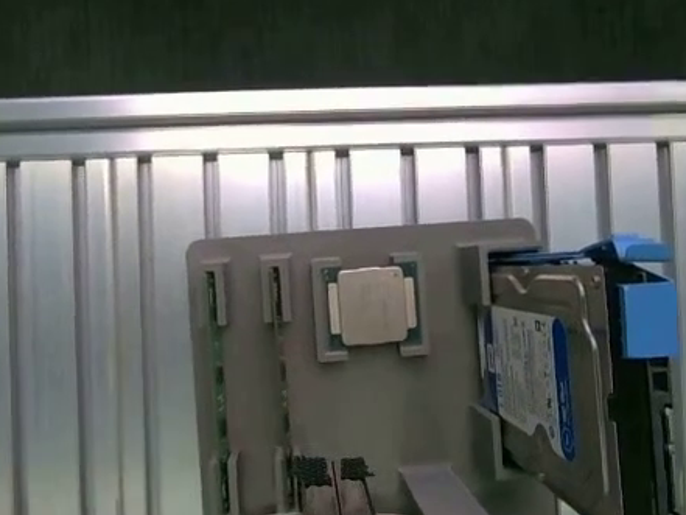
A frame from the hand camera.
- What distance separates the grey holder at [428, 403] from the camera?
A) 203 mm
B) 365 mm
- B)
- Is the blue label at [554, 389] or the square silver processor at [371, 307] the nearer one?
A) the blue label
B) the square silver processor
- A)
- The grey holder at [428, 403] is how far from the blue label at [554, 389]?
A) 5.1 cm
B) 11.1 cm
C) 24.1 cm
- B)
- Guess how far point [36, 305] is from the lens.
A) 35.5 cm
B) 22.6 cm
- A)
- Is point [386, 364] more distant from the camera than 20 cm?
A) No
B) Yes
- B)
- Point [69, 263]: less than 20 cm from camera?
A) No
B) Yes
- A)
